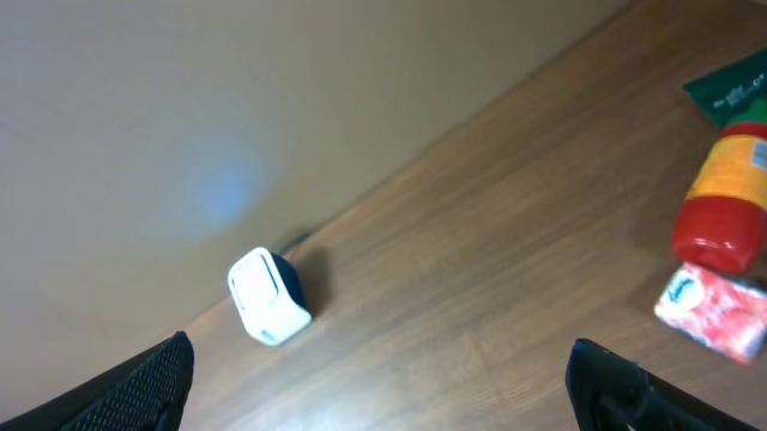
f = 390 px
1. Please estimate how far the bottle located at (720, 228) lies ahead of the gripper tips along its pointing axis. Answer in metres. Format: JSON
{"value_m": 0.226}
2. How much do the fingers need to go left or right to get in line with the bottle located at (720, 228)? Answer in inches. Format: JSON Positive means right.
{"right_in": 11.5}
